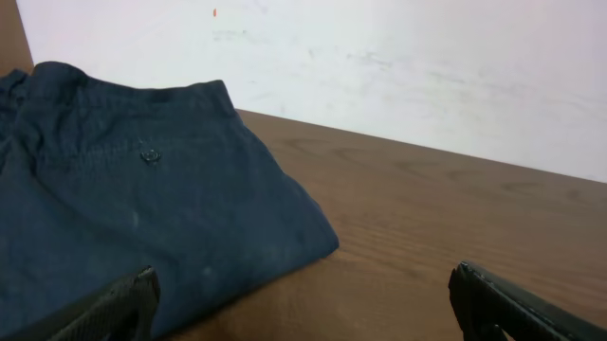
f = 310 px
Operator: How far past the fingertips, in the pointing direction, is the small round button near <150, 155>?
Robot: 0.174 m or so.
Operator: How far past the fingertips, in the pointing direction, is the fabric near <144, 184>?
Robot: 0.142 m or so.
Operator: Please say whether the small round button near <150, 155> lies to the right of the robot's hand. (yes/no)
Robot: No
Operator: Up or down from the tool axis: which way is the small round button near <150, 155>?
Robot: Move down.
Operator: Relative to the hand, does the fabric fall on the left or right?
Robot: Left!
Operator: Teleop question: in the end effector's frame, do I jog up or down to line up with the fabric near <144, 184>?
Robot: Go down.
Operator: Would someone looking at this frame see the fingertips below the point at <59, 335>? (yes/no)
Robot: No.
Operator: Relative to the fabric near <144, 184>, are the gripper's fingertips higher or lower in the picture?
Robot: In the picture, the gripper's fingertips appear lower than the fabric near <144, 184>.
